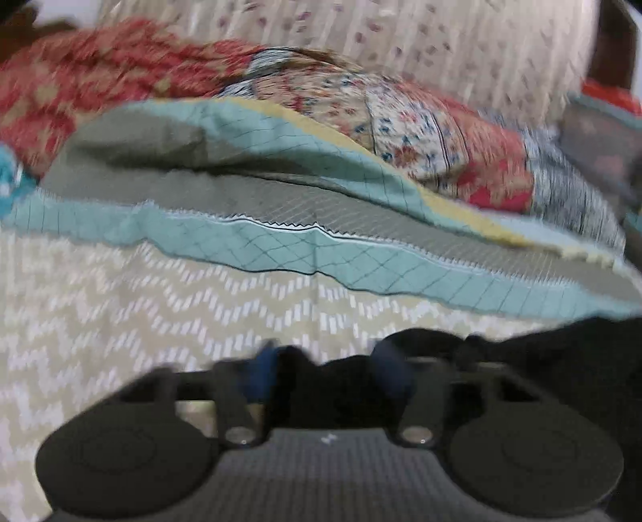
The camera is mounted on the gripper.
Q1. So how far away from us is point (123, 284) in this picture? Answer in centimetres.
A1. That's 21.0cm.

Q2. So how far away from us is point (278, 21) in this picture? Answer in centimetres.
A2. That's 74.7cm.

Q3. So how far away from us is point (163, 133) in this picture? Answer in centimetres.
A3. That's 38.0cm.

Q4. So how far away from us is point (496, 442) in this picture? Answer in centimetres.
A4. That's 5.1cm.

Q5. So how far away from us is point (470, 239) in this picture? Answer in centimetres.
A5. That's 42.7cm.

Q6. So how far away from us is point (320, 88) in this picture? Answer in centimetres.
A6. That's 55.0cm.

